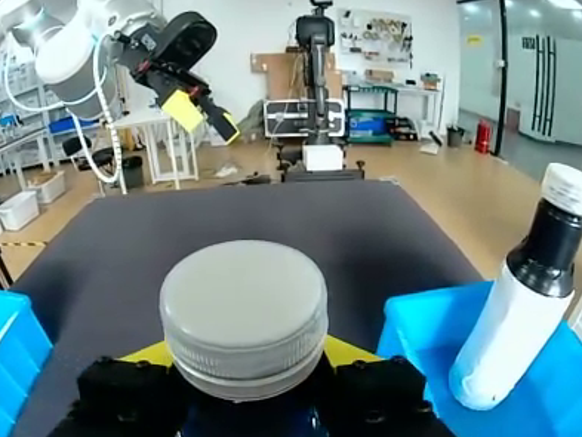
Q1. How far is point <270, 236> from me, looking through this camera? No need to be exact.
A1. 47 centimeters from the camera.

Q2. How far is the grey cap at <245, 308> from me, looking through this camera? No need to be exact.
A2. 7 centimeters from the camera.

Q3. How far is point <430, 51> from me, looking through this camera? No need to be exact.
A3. 380 centimeters from the camera.

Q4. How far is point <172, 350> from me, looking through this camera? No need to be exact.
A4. 7 centimeters from the camera.

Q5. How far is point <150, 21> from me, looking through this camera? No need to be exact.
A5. 32 centimeters from the camera.

